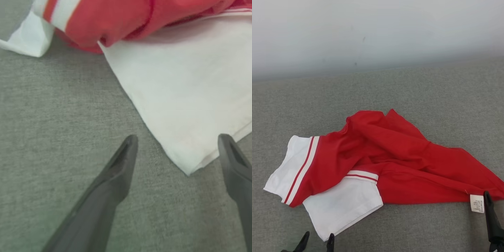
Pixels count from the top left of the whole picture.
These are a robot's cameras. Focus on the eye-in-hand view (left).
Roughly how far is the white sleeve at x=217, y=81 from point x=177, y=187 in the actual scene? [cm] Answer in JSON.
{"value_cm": 8.0}
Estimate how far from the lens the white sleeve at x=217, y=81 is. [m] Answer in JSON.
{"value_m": 0.132}
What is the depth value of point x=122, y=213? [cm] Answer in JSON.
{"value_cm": 10.0}
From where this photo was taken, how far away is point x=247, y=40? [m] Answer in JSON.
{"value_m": 0.136}
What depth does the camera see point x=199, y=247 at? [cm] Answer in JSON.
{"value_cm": 8.9}
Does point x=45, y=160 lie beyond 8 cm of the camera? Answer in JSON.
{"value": true}
